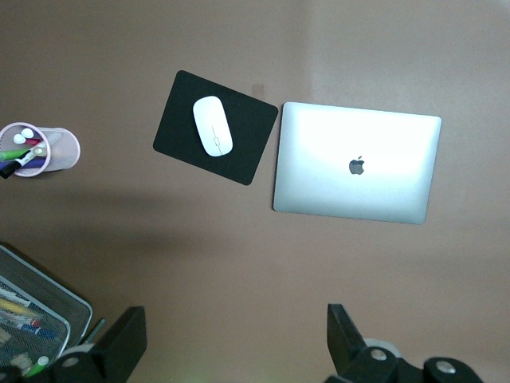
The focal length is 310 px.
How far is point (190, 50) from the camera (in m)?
0.579
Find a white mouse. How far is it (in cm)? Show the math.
Pixel: (211, 123)
Edge pixels: (204, 97), (220, 154)
Span in the image = sqrt((220 - 204)^2 + (154 - 97)^2) = 59 px
Physical span: about 11.1 cm
Distance from the camera = focal length * physical span / span in the image = 310 * 11.1 / 59 = 58.3 cm
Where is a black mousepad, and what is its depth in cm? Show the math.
Pixel: (250, 116)
Edge pixels: (165, 108), (264, 147)
Span in the image = sqrt((264 - 165)^2 + (147 - 108)^2) = 106 px
Physical span: about 20.6 cm
Distance from the camera = focal length * physical span / span in the image = 310 * 20.6 / 106 = 60.2 cm
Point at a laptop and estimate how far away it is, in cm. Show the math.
Pixel: (351, 163)
Edge pixels: (278, 156), (432, 171)
Span in the image = sqrt((432 - 278)^2 + (171 - 156)^2) = 155 px
Physical span: about 29.9 cm
Distance from the camera = focal length * physical span / span in the image = 310 * 29.9 / 155 = 59.8 cm
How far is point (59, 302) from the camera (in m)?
0.612
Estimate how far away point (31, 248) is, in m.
0.641
